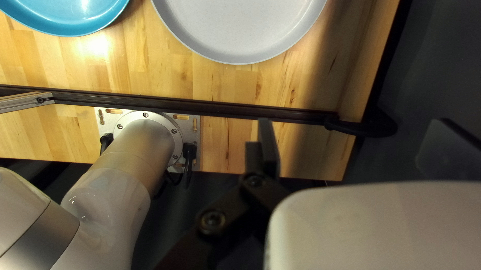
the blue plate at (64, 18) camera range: 0.395 meters.
